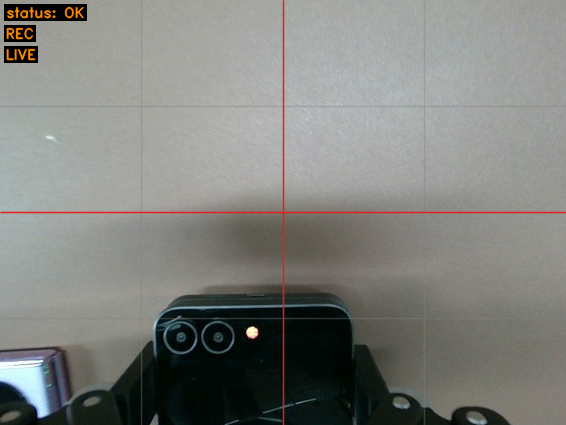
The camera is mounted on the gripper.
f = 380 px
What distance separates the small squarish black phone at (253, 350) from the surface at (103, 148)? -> About 11.3 centimetres apart.
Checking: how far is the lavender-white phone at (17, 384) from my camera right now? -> The lavender-white phone at (17, 384) sits about 17.0 centimetres away.
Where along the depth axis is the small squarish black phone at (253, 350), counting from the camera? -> Close to 13.1 centimetres.
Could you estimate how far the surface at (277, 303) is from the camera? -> It's about 13.2 centimetres away.
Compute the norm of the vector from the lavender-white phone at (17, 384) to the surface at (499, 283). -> My estimate is 22.3 centimetres.
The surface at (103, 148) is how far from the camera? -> Roughly 17.1 centimetres.
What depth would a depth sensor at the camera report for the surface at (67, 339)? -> Its depth is about 18.2 centimetres.
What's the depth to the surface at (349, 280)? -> Its depth is about 17.0 centimetres.
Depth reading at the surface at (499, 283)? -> Roughly 16.5 centimetres from the viewpoint.
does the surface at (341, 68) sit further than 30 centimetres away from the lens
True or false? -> false
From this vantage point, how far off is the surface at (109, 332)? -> 18.0 centimetres.
